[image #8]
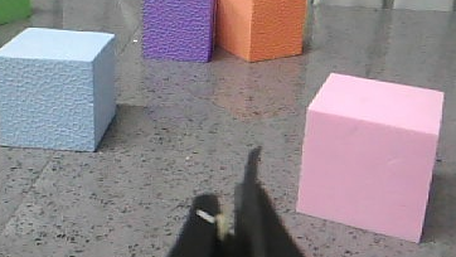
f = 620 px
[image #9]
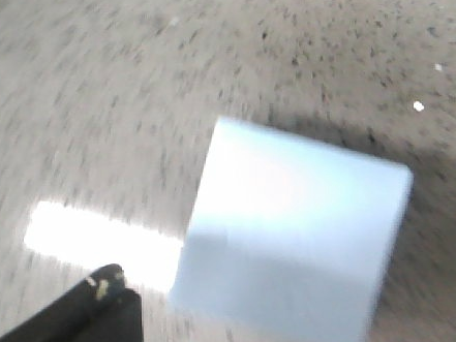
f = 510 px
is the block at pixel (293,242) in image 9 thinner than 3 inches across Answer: Yep.
